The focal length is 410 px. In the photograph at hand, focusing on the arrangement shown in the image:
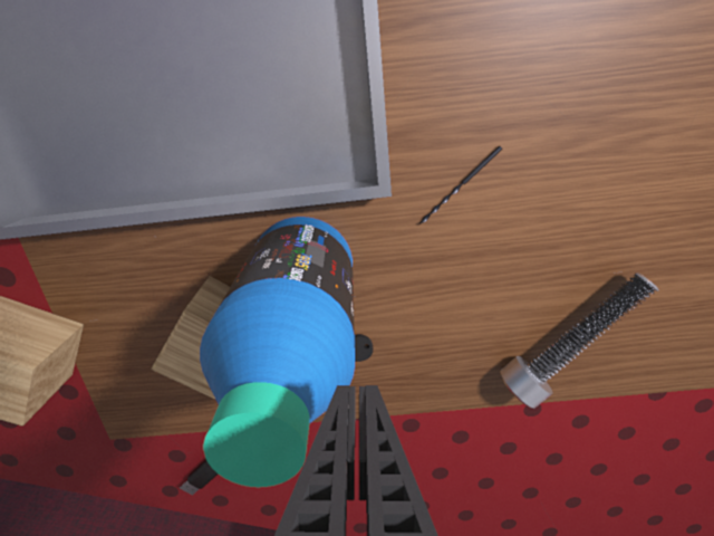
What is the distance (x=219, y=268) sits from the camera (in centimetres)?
24.9

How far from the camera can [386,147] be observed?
20.2cm

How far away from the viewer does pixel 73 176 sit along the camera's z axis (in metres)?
0.222

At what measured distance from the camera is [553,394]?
294 mm

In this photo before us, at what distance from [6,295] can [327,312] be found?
23.1 centimetres

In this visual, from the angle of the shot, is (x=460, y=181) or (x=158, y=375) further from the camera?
(x=158, y=375)

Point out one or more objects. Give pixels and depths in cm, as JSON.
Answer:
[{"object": "plug", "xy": [199, 478], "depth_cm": 30.8}, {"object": "bottle", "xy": [278, 351], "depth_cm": 13.6}, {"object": "bolt", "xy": [569, 345], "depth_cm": 25.4}]

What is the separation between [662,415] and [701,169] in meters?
0.184

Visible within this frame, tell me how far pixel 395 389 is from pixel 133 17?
0.261 metres

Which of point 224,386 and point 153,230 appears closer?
point 224,386

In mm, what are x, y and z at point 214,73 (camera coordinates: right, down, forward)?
(-71, -97, 203)

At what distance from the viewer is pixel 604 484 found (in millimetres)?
333

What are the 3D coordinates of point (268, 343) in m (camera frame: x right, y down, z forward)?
(-0.030, 0.025, 0.137)

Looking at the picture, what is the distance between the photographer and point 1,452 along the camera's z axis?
12.07 inches

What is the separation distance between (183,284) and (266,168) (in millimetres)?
92

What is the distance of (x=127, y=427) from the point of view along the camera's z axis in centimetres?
29.8

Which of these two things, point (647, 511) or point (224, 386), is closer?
point (224, 386)

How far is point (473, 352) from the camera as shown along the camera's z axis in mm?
277
